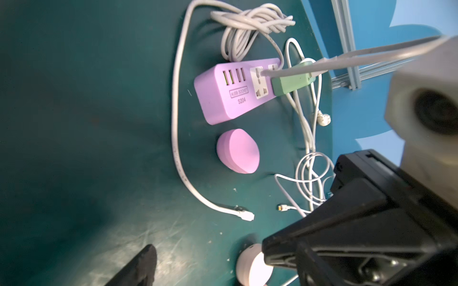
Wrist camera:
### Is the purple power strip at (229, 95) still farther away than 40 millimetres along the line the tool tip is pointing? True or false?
true

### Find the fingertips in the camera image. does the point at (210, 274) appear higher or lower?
lower

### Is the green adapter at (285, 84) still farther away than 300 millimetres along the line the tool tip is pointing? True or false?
false

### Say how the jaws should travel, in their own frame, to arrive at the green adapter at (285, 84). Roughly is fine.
right by 8 centimetres, up by 7 centimetres, forward by 16 centimetres

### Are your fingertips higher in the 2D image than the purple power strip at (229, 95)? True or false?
false

